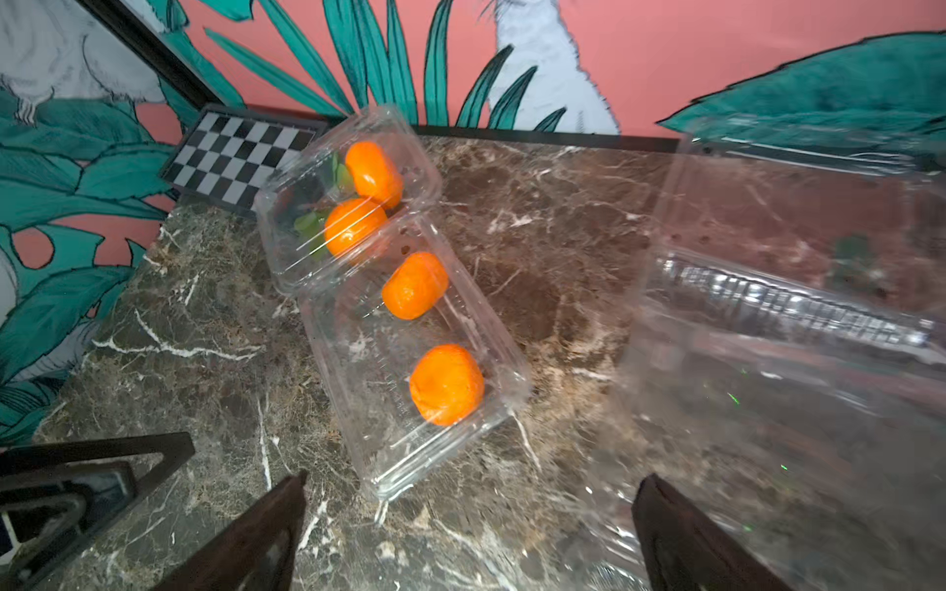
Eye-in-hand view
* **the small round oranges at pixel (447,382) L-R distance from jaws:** left 1.7 cm
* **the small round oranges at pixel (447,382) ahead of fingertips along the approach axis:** 12.8 cm
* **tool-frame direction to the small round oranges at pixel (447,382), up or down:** down
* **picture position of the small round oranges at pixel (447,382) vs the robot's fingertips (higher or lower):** higher
